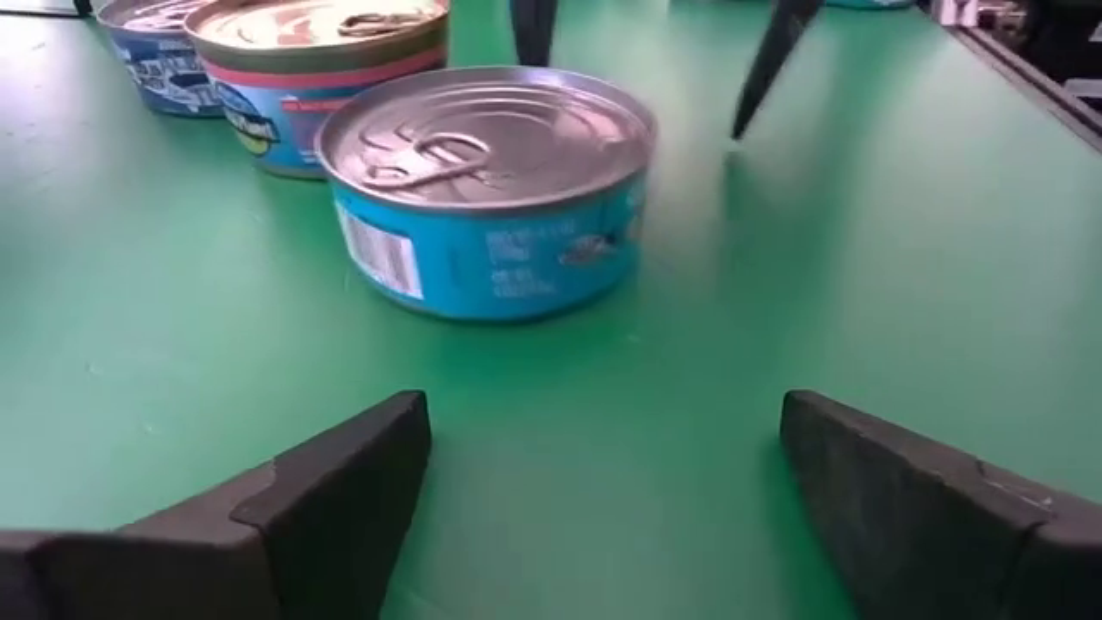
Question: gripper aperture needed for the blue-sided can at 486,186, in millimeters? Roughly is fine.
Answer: About 73 mm.

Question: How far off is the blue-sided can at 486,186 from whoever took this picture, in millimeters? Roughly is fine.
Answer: Maybe 124 mm.

